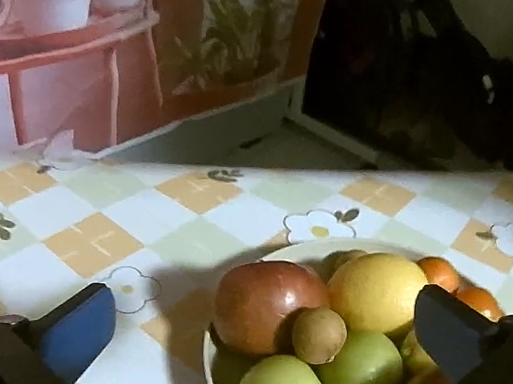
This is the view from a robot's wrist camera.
Distance from camera: which is greater, the checked tablecloth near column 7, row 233 or the plate? The checked tablecloth.
open gripper how much for the small brown kiwi in cm? Approx. 2.8 cm.
Could you estimate how far the lemon is from the camera in cm? Approx. 28.8 cm.
